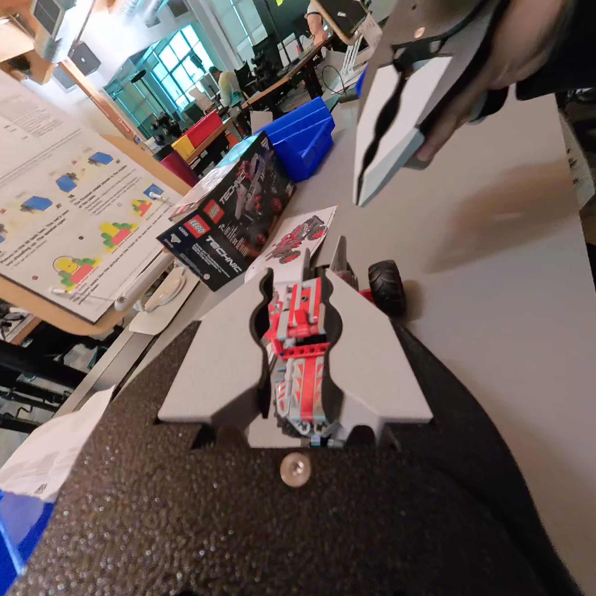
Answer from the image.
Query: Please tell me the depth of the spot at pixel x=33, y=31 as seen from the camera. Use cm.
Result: Depth: 419.6 centimetres.
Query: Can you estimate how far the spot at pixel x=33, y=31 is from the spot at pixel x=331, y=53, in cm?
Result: About 507.4 centimetres, straight-line.
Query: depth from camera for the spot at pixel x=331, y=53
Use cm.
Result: It's 353.6 centimetres away.
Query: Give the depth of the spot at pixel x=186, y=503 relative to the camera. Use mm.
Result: It's roughly 45 millimetres from the lens.
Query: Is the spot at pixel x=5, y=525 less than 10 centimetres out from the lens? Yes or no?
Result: no
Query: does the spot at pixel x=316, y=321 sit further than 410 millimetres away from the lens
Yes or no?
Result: no
